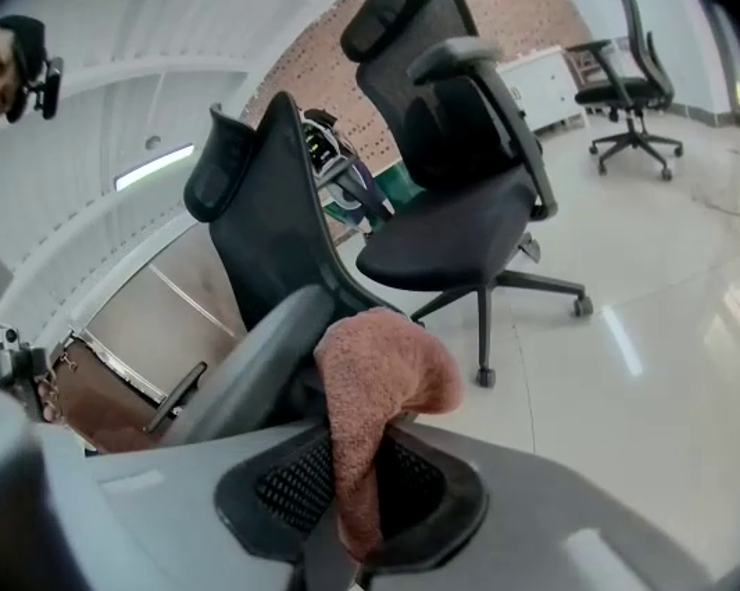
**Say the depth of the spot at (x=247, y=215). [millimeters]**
roughly 459 millimeters

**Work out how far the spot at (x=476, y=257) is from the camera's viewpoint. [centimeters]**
roughly 35.2 centimeters

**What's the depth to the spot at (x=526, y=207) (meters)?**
roughly 0.380 meters

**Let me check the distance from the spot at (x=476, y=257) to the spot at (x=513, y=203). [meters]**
roughly 0.166 meters

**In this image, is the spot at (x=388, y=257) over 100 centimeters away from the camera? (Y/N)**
N

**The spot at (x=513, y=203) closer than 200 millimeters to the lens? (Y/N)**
N

